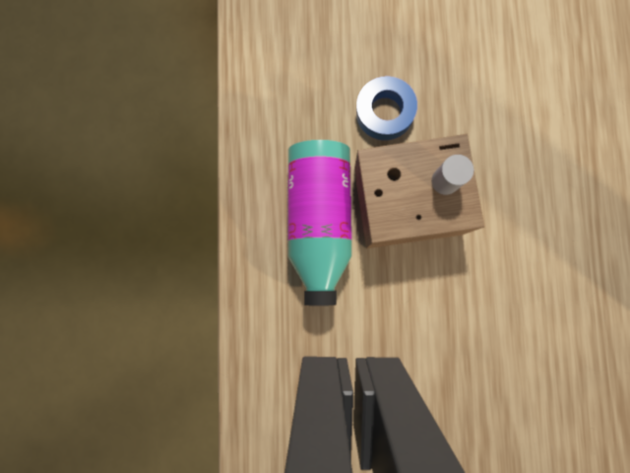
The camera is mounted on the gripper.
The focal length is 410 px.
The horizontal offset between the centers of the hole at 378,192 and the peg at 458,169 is 6 centimetres.
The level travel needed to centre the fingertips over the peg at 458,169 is 14 centimetres.
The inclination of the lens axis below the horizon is 83°.
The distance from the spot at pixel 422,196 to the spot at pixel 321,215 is 9 centimetres.
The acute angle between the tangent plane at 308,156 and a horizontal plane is 17°.
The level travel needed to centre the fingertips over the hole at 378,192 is 11 centimetres.
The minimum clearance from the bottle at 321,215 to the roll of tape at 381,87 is 3 centimetres.
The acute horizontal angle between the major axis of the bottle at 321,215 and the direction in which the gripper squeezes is 89°.
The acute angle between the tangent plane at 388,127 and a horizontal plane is 0°.
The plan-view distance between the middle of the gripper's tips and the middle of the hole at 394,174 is 13 centimetres.
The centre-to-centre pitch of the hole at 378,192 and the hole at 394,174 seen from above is 2 centimetres.
